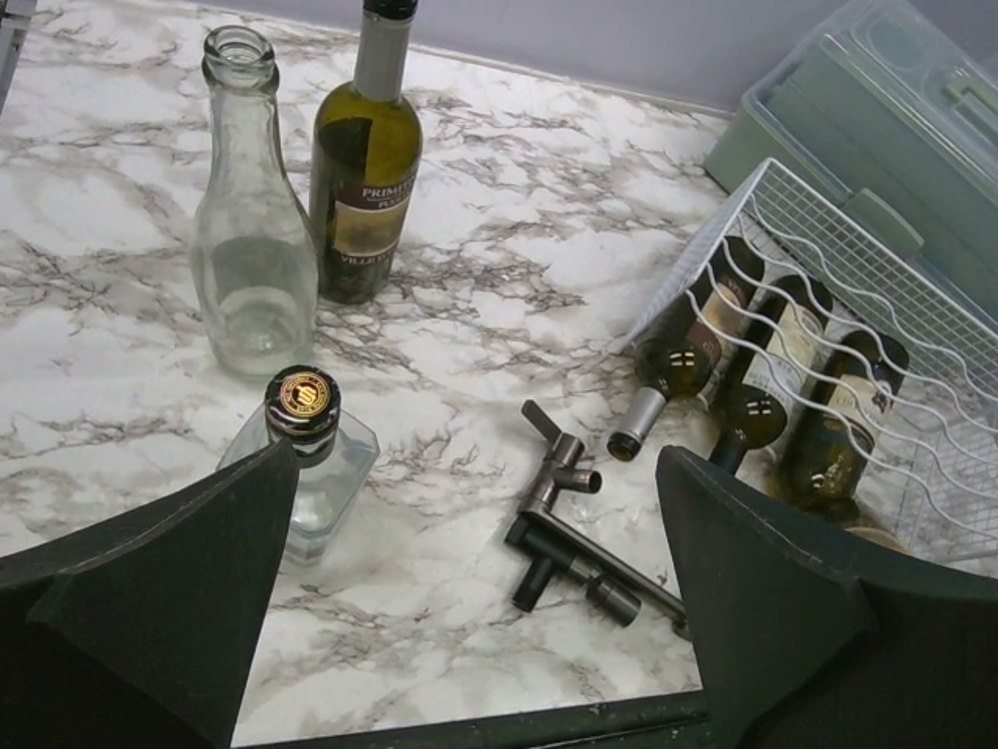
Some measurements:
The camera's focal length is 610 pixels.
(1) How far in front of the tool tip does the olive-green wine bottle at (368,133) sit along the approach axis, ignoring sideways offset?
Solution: 29.7 centimetres.
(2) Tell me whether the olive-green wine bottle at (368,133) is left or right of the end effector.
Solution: Left.
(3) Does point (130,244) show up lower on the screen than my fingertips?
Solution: No.
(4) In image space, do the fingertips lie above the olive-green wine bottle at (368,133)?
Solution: No.
